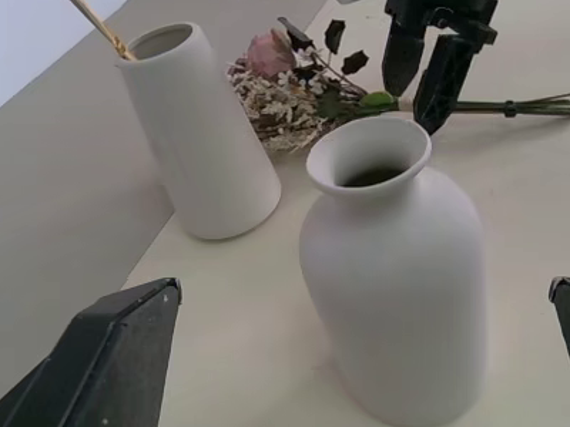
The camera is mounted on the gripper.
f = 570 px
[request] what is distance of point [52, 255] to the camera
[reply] Estimated at 0.477 m.
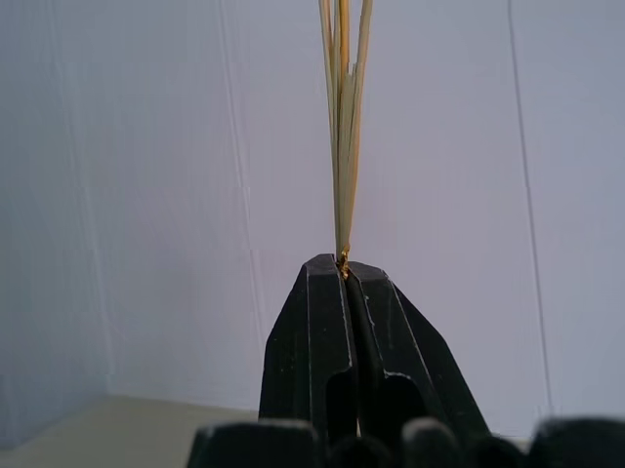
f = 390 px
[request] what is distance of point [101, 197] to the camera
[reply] Estimated at 0.793 m.
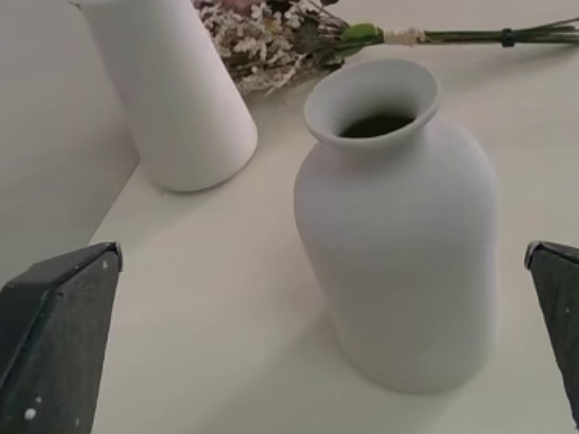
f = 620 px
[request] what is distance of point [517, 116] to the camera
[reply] Estimated at 0.389 m.
